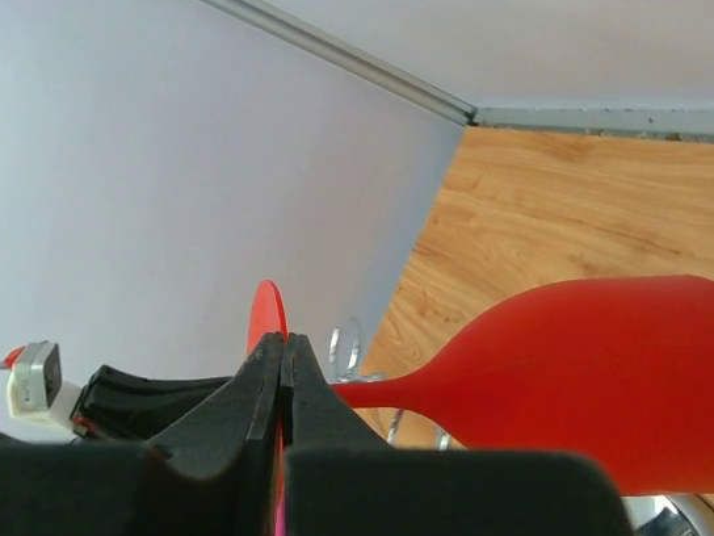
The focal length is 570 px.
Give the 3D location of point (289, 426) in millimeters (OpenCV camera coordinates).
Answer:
(-11, 25, 88)

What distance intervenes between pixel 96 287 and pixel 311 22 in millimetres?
509

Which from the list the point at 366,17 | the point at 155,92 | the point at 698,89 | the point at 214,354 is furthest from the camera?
the point at 214,354

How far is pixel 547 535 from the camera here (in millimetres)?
31

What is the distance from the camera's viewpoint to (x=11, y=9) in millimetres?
708

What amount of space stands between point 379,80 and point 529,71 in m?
0.29

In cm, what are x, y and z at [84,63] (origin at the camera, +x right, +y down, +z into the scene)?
(-38.0, -28.5, 75.3)

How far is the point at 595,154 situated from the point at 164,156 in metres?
0.58

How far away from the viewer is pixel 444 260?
82.1 cm

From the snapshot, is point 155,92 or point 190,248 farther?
point 190,248

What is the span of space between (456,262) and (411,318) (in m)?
0.12

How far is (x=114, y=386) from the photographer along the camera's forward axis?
1.499ft

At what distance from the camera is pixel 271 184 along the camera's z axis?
87.8 centimetres

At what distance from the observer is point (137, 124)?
79.6cm

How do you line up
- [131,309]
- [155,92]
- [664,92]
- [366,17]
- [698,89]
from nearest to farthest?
[698,89] → [664,92] → [366,17] → [155,92] → [131,309]

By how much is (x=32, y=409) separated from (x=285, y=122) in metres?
0.57

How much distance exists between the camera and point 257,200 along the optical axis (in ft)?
2.88

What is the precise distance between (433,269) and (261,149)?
12.52 inches

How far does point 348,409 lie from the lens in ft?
0.29

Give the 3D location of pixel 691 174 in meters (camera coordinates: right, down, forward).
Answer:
(0.284, -0.080, 0.506)

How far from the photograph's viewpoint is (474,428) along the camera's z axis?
0.498ft

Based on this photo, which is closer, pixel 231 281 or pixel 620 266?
pixel 620 266
